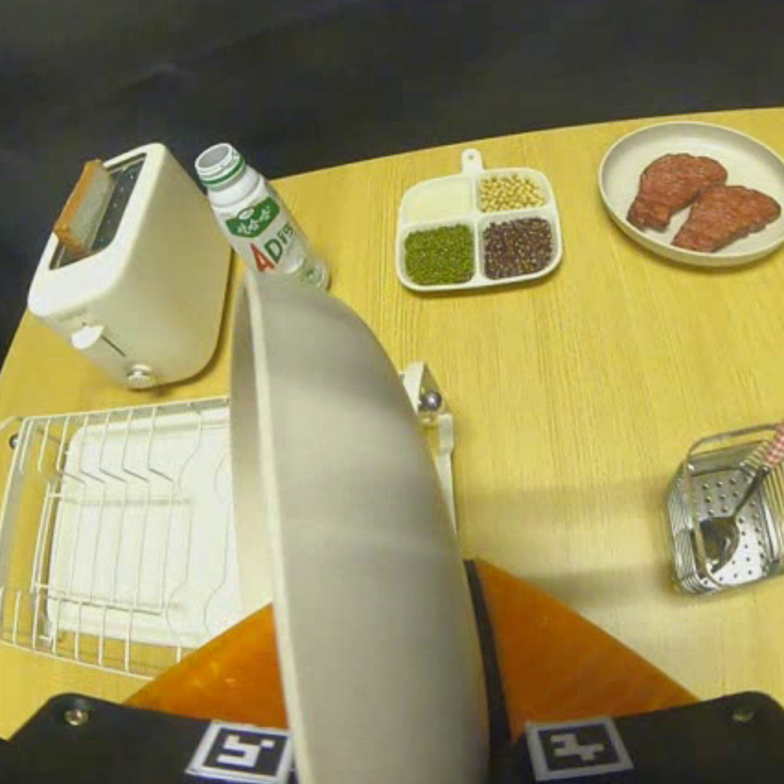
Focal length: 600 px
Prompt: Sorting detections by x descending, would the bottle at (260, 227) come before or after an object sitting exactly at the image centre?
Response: after

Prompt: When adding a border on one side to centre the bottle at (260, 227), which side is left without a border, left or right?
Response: right

